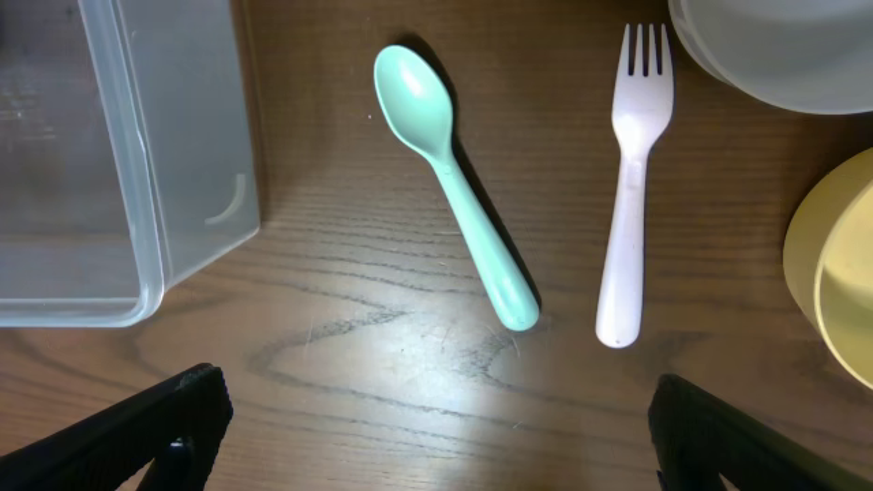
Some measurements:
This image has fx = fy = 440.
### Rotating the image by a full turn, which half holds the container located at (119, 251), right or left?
left

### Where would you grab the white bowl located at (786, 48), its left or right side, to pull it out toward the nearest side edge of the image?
right

